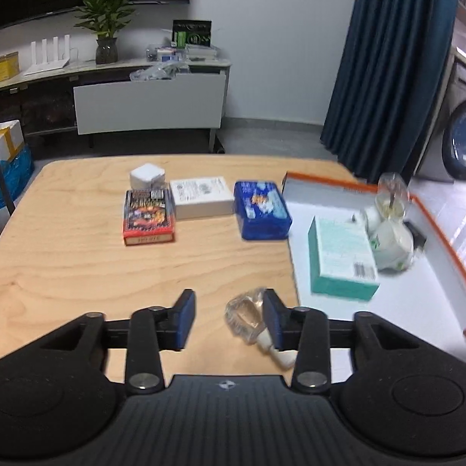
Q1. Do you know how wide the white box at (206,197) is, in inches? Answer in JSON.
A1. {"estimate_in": 3.0}

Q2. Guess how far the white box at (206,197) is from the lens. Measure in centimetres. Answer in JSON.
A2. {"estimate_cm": 35.5}

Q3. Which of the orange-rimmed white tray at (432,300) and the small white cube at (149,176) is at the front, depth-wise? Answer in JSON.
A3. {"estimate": "orange-rimmed white tray"}

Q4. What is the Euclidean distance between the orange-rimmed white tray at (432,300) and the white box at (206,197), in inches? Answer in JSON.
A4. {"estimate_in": 12.8}

